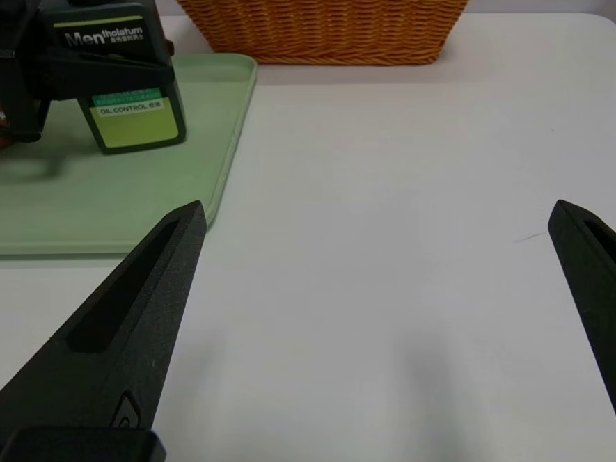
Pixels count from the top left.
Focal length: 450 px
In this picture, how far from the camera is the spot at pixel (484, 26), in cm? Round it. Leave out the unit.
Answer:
52
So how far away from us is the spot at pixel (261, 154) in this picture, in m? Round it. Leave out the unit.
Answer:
0.34
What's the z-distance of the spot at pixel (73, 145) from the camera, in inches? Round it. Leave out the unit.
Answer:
14
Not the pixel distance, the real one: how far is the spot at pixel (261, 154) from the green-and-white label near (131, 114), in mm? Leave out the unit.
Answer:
94
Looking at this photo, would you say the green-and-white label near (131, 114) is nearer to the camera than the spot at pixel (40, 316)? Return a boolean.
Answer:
false
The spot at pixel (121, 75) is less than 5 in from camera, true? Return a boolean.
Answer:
false
